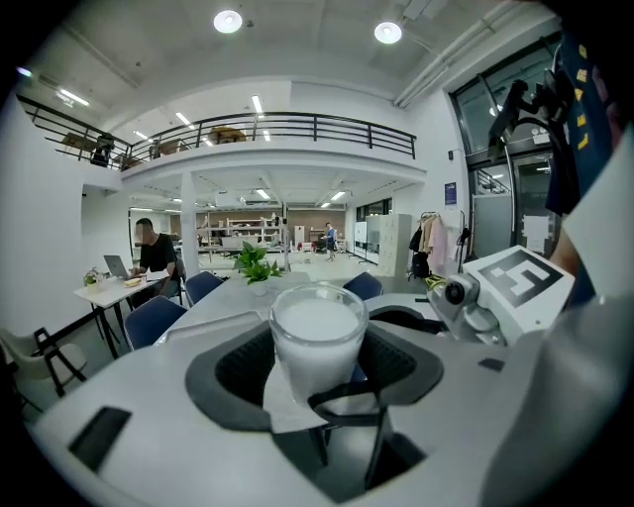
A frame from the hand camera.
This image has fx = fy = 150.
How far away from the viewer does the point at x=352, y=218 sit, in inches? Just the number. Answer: 235.7
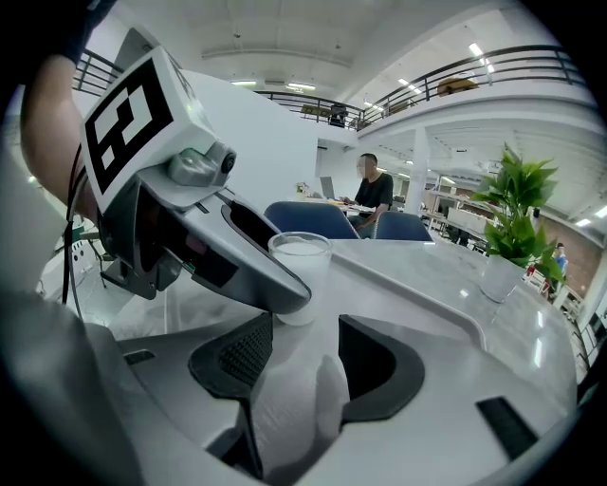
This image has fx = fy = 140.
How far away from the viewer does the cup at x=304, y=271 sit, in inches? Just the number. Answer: 5.0
